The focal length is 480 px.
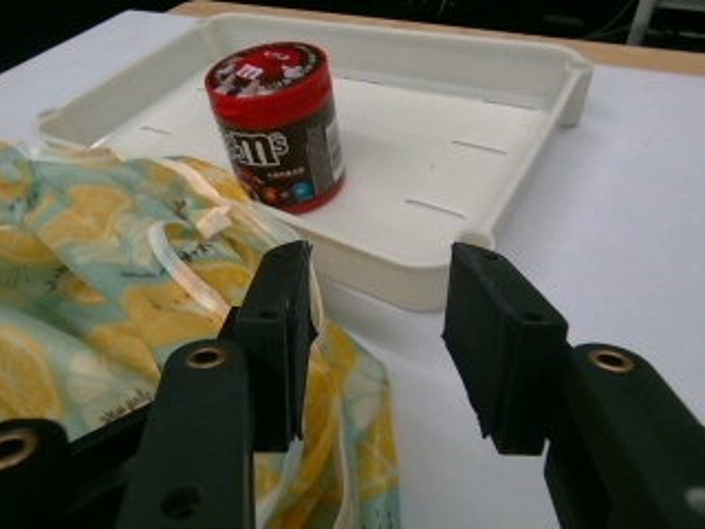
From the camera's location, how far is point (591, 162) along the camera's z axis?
280 mm

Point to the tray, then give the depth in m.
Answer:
(521, 76), 0.322 m

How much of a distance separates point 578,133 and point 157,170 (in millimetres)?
247

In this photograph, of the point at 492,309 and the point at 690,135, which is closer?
the point at 492,309

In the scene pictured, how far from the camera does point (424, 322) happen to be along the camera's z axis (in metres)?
0.218

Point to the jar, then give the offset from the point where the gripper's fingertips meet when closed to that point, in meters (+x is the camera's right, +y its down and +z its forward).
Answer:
(278, 122), offset (-0.041, -0.077, 0.118)

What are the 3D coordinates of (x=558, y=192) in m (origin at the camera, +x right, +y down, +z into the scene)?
(0.112, -0.039, 0.265)

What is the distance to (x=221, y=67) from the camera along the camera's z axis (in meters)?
0.246

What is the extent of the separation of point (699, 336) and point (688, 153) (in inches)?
5.11

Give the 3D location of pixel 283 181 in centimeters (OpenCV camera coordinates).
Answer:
(-3.8, -4.4, 25.7)

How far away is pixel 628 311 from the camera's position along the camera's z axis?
0.689 feet

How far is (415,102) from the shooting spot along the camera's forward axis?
0.345 m

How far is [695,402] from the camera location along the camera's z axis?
0.594 feet

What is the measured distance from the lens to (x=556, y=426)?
76 millimetres

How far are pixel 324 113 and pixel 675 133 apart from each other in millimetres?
211

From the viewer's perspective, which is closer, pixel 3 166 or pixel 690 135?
pixel 3 166

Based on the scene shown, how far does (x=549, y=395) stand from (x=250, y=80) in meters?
0.206

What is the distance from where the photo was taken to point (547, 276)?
0.746 ft

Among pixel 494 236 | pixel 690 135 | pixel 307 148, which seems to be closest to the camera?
pixel 494 236
